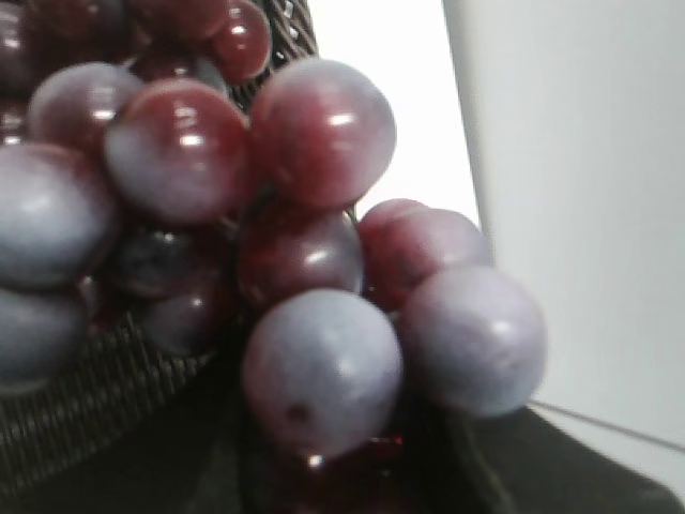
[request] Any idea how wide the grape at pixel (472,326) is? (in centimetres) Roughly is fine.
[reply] 2
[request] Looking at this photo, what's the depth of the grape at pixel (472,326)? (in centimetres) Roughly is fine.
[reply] 7
